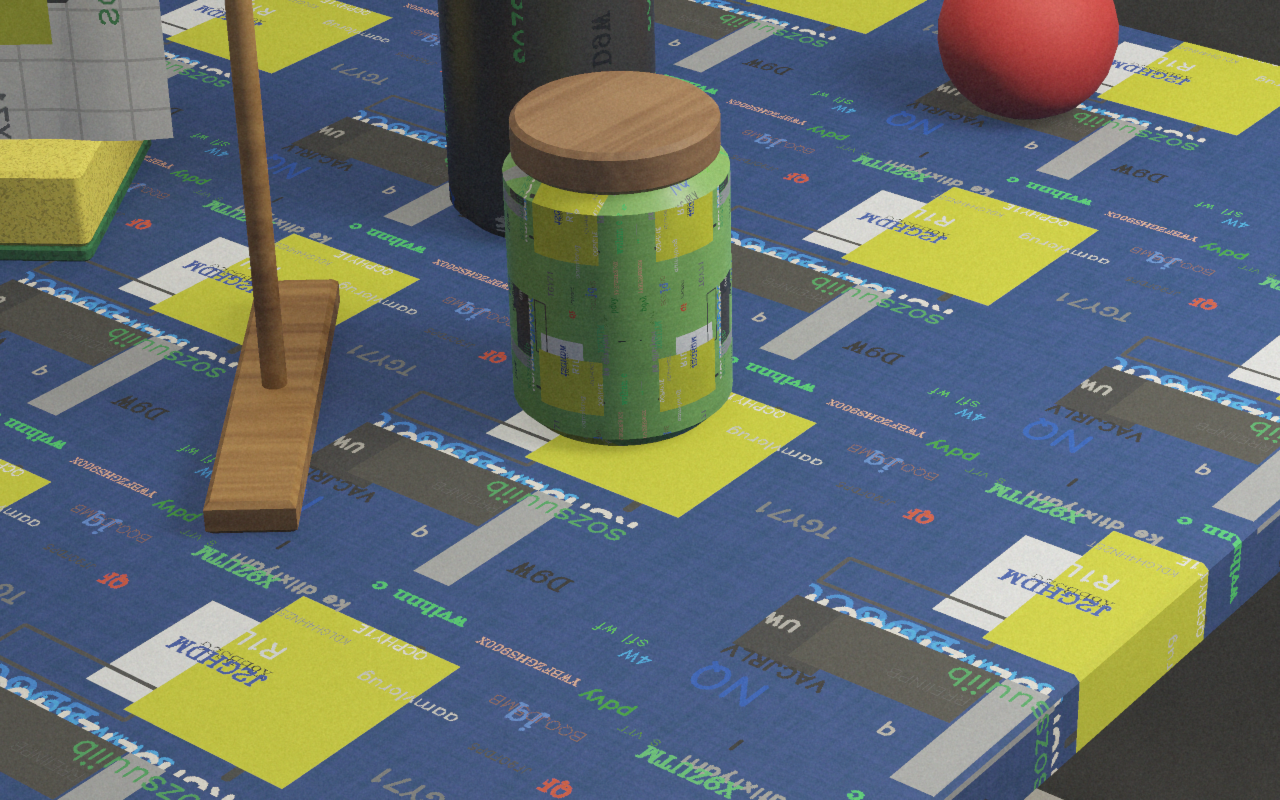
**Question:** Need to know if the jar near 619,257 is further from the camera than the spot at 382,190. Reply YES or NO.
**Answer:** NO.

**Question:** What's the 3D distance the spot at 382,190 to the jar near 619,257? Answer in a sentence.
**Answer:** From the spot at 382,190 to the jar near 619,257 it is 244mm.

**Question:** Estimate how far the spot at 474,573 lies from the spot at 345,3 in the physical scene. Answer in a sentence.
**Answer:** From the spot at 345,3 to the spot at 474,573 it is 488mm.

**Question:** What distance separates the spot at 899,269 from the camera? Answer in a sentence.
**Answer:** The depth of the spot at 899,269 is 1154mm.

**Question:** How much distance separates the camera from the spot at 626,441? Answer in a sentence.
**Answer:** The depth of the spot at 626,441 is 1039mm.

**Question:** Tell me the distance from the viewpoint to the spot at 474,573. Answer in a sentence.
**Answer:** The spot at 474,573 sits 977mm from the camera.

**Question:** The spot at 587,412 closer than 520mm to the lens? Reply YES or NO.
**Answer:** NO.

